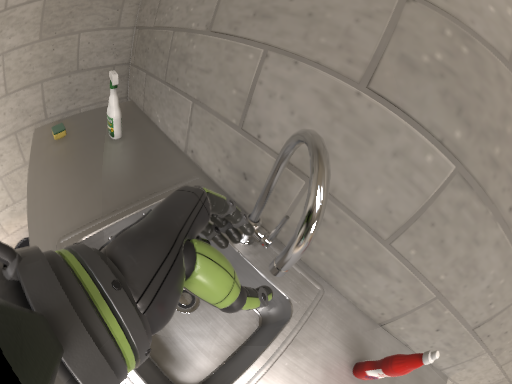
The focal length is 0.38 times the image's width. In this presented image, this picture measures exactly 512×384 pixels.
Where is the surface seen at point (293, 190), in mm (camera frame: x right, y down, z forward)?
(89, -4, 461)

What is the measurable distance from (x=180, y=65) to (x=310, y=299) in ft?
2.711

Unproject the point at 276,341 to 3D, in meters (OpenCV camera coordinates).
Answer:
(0.045, 0.325, 0.339)

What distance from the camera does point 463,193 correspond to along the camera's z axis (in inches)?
8.24

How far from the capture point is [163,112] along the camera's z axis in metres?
0.720

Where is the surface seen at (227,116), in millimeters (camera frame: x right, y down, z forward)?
(-78, -206, 506)

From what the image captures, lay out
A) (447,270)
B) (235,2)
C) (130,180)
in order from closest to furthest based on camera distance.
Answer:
(447,270), (235,2), (130,180)

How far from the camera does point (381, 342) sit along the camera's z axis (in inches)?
14.56

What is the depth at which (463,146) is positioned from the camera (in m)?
0.189

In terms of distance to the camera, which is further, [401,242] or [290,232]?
[290,232]

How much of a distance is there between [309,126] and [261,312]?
0.532 meters

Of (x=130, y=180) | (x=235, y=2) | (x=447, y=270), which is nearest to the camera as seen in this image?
(x=447, y=270)

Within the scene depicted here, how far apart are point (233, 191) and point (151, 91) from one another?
634mm

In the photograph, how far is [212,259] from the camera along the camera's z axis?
0.312ft

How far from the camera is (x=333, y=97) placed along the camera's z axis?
1.043 ft

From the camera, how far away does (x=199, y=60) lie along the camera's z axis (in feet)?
1.601

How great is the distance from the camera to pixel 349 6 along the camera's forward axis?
8.37 inches

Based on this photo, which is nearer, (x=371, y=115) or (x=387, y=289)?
(x=371, y=115)

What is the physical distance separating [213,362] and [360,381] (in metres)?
0.394

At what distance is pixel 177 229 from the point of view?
0.091m

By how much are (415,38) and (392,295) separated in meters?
0.557

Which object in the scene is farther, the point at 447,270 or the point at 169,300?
the point at 447,270
